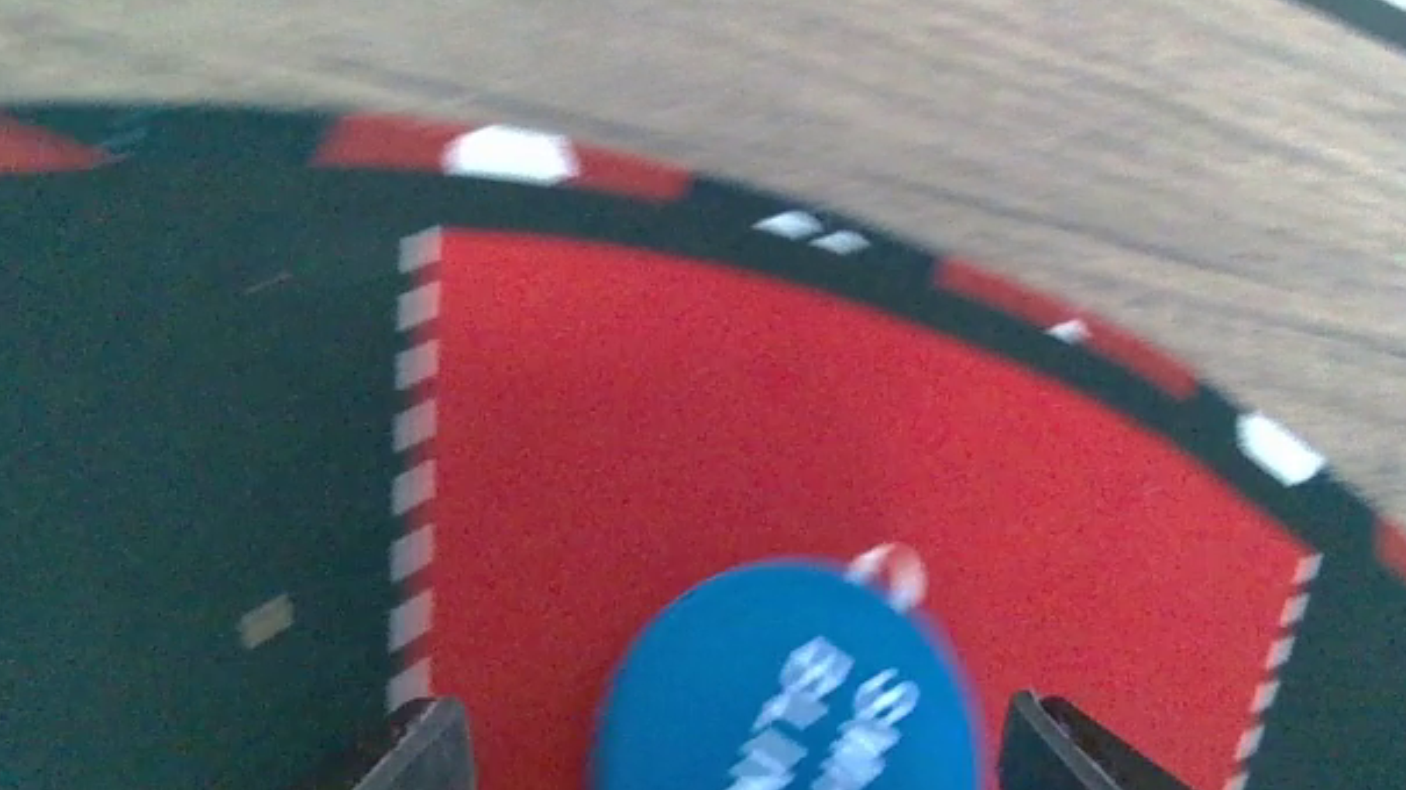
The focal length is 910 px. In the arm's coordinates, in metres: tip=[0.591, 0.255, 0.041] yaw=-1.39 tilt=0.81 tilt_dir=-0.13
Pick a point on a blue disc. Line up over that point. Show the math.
Blue disc: pixel (788, 767)
Spot straight below the gripper: (706, 747)
Offset right in the image ≈ 0.010 m
Offset up in the image ≈ -0.003 m
Image right, in the arm's axes = (cos(yaw), sin(yaw)) = (cos(-1.39), sin(-1.39)) = (0.180, -0.984)
Image up, in the arm's axes = (-sin(yaw), cos(yaw)) = (0.984, 0.180)
Move = offset right × image right + offset up × image up = 0.010 × (0.180, -0.984) + (-0.003) × (0.984, 0.180) = (-0.001, -0.010) m
New position = tip + move = (0.591, 0.255) + (-0.001, -0.010) = (0.590, 0.245) m
Length of the move = √((-0.001)² + (-0.010)²) = 0.010 m
Lined up to begin with (within 0.02 m)? 0.010 < 0.02, so yes
